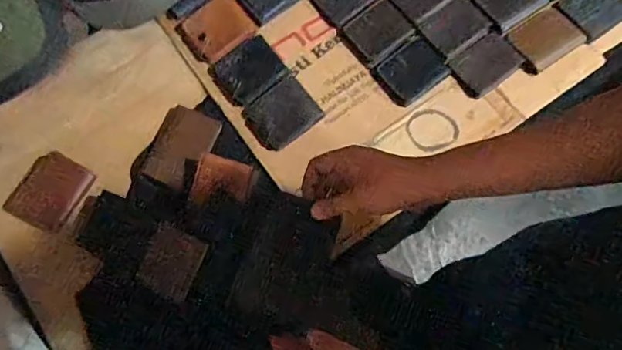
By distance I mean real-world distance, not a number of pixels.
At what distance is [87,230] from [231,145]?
0.280m

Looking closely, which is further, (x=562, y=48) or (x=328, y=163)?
(x=562, y=48)

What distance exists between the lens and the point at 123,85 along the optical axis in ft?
3.034

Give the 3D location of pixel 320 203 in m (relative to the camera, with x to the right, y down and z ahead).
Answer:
(0.011, 0.032, 0.539)

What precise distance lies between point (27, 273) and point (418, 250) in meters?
1.000

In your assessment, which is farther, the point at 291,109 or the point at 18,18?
the point at 291,109

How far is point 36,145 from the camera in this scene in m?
0.875

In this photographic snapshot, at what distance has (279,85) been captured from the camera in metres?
0.874

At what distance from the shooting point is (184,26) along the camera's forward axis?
0.887 metres

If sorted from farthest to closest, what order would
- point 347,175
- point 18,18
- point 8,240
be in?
point 8,240, point 18,18, point 347,175

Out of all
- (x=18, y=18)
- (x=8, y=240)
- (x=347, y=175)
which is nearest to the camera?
(x=347, y=175)

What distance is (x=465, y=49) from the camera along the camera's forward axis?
0.886 metres

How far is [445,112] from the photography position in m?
0.867

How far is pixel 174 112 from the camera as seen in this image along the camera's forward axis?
872 millimetres

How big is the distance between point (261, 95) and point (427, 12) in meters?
0.339

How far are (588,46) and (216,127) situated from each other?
2.244ft

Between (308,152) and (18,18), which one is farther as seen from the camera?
(308,152)

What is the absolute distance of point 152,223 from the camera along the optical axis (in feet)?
2.707

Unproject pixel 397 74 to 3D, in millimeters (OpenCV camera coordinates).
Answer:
(155, -180, 878)

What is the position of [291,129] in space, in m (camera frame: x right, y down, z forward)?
(-0.035, -0.081, 0.864)

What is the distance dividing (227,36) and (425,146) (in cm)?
40.3

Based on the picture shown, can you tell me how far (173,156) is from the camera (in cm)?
85.2

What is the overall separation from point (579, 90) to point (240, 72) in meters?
0.617
